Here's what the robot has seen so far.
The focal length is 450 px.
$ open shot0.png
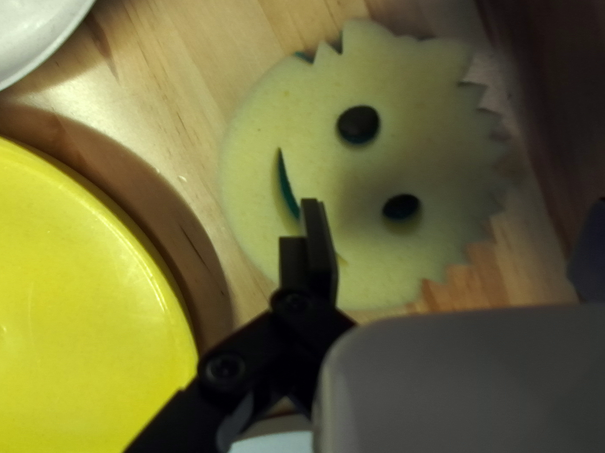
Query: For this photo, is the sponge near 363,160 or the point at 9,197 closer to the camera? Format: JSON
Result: {"answer": "sponge near 363,160"}
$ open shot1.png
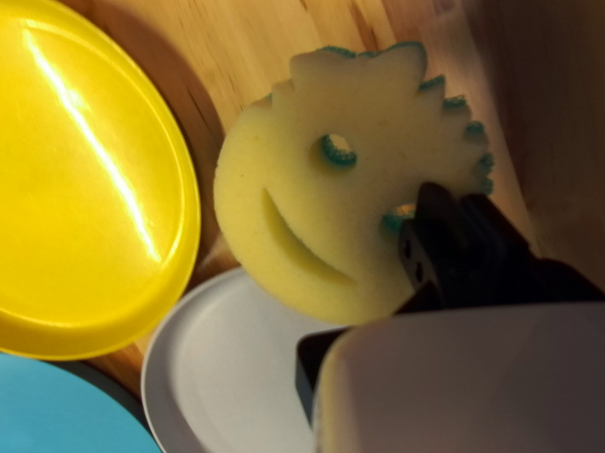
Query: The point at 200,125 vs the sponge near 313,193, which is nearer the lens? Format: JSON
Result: {"answer": "sponge near 313,193"}
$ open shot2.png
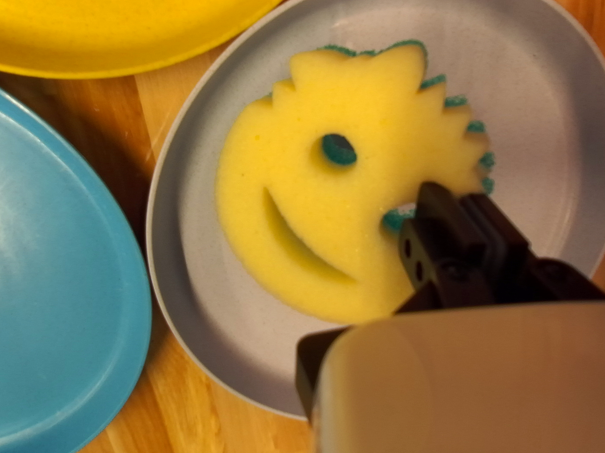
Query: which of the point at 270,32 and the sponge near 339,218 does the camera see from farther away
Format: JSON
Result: {"answer": "point at 270,32"}
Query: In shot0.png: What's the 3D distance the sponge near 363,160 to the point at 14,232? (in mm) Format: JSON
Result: {"answer_mm": 175}
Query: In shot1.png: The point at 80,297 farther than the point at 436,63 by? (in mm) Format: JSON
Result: {"answer_mm": 72}
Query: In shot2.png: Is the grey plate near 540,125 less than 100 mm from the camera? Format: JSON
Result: {"answer": false}
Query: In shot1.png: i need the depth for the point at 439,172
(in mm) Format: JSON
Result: {"answer_mm": 151}
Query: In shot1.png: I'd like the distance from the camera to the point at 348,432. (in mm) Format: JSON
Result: {"answer_mm": 64}
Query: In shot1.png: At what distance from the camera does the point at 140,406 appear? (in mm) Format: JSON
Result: {"answer_mm": 346}
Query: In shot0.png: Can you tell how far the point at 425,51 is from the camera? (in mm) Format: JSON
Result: {"answer_mm": 159}
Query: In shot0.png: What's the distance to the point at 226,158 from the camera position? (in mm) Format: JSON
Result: {"answer_mm": 179}
